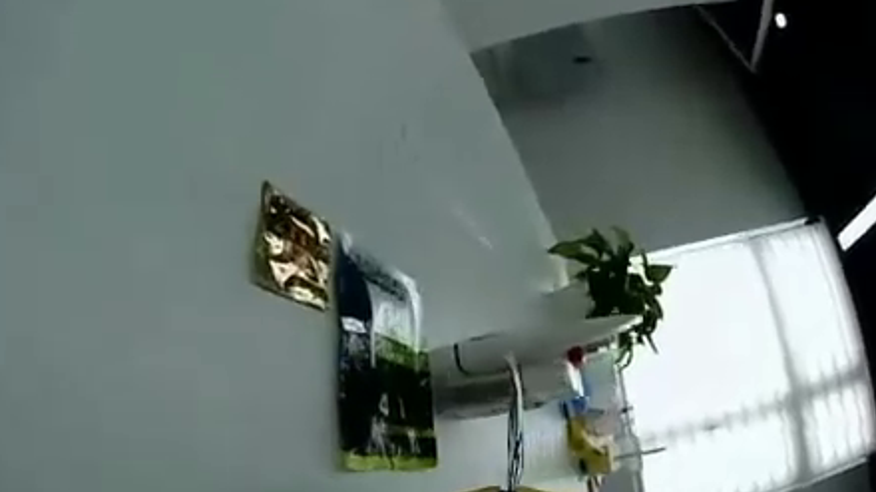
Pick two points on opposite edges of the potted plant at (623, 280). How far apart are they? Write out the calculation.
Real size ~ 34.5 cm
Edge pixels: (595, 232), (653, 332)
Size in the image = sqrt((653 - 595)**2 + (332 - 232)**2) = 116 px
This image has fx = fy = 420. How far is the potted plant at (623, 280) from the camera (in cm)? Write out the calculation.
Distance = focal length * real size / size in the image = 420 * 34.5 / 116 = 124.9 cm
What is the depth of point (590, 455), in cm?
99.9
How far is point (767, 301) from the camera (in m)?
2.37
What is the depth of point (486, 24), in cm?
232.3
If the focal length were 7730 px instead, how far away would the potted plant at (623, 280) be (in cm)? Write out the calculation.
Distance = focal length * real size / size in the image = 7730 * 34.5 / 116 = 2299.0 cm
